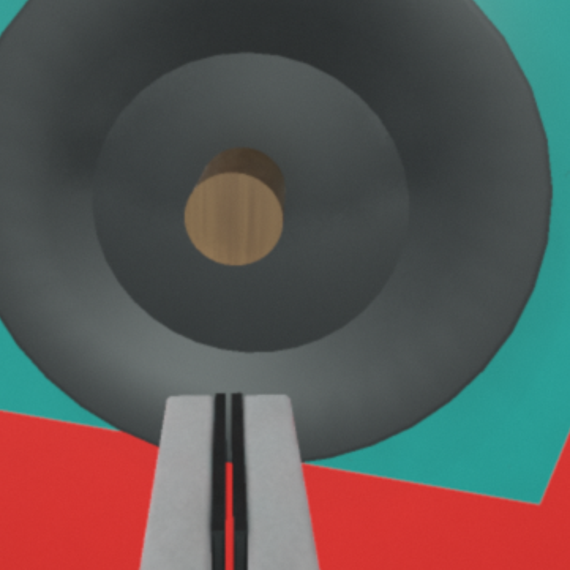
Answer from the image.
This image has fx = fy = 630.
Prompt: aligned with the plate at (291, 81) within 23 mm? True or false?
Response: false

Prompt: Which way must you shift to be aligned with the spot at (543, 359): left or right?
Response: right

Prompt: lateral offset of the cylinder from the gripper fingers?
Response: right: 4 mm

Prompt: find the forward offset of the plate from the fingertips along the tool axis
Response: about 177 mm

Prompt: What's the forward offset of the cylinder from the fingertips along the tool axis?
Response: about 142 mm

